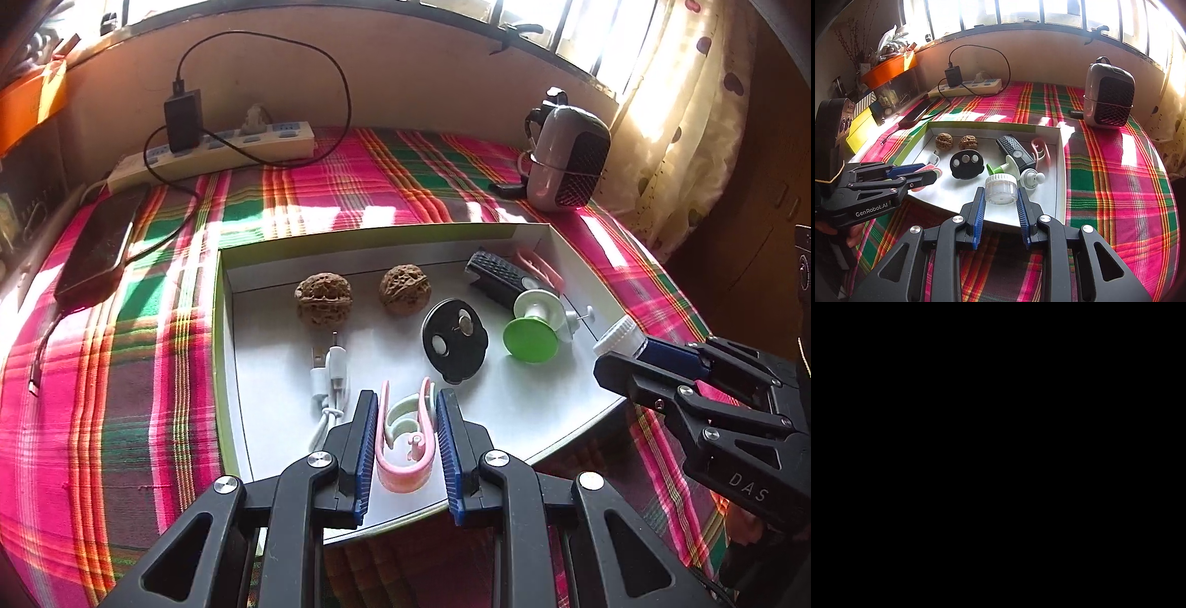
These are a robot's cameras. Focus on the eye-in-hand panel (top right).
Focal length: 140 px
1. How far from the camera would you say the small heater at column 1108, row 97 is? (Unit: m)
Maybe 0.185 metres.
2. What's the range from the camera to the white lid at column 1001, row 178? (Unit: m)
I'd estimate 0.111 metres.
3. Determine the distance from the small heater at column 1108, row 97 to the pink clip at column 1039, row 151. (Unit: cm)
Roughly 17.1 centimetres in a straight line.
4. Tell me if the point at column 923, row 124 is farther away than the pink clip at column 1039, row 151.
Yes.
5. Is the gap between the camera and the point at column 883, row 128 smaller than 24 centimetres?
No.
